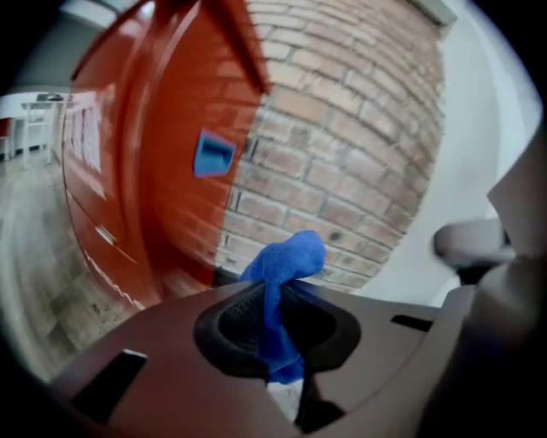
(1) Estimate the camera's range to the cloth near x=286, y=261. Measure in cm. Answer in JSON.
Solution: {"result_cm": 9.4}
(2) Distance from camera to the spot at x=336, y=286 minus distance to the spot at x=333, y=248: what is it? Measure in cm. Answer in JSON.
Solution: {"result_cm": 5.5}
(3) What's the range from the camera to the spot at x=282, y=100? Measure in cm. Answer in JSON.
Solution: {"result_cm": 20.4}
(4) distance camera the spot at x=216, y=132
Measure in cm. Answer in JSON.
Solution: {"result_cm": 11.1}
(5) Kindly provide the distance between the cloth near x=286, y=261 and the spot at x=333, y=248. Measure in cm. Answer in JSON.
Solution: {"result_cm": 27.8}
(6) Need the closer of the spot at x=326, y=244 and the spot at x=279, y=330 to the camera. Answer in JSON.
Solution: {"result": "spot at x=279, y=330"}
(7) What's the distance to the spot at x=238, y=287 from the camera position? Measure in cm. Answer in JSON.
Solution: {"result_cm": 8.0}
